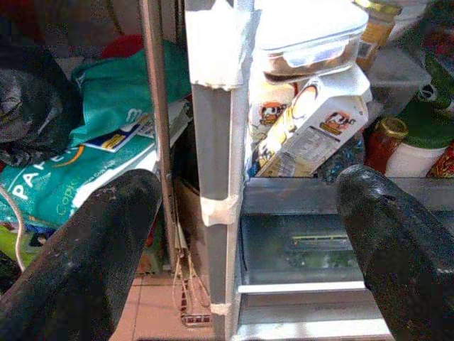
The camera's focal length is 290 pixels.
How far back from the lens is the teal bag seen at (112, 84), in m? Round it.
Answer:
0.48 meters
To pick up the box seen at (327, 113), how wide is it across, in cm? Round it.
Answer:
9 centimeters
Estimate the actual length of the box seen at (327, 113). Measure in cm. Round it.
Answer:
19 centimeters
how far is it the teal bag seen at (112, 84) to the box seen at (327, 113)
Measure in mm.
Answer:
352 millimeters
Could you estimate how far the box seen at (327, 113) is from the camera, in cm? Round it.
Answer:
35 centimeters
